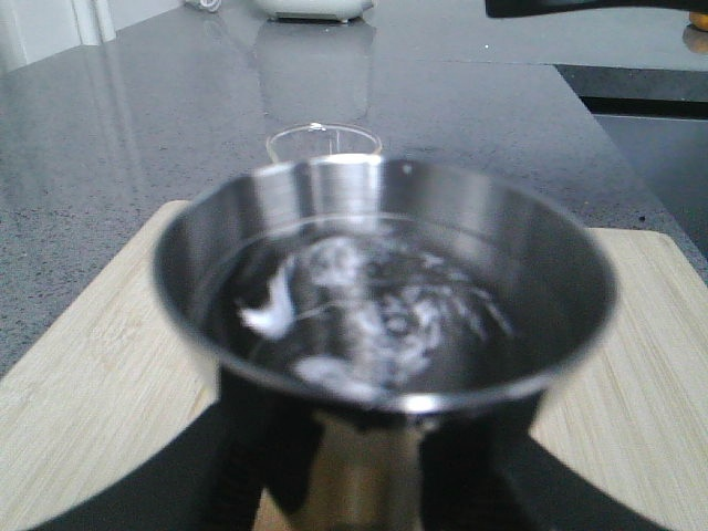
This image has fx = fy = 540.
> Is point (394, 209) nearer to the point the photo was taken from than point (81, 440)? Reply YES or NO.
YES
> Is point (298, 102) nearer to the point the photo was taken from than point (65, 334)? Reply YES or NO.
NO
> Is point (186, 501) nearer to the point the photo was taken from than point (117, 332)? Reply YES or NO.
YES
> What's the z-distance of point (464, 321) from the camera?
118mm
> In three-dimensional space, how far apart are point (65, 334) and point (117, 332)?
19mm
